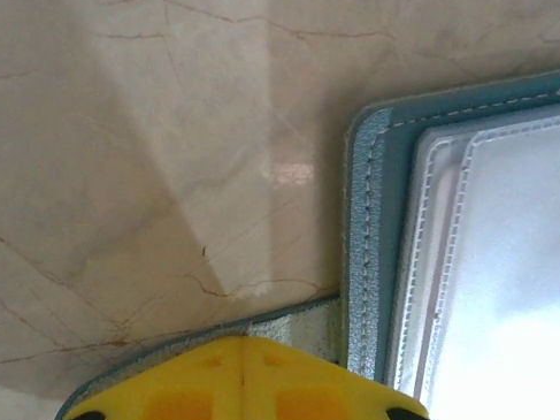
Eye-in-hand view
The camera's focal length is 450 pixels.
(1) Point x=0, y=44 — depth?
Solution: 5.4 centimeters
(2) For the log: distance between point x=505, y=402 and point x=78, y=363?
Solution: 10.6 centimeters
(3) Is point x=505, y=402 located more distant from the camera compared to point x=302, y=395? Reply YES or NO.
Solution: YES
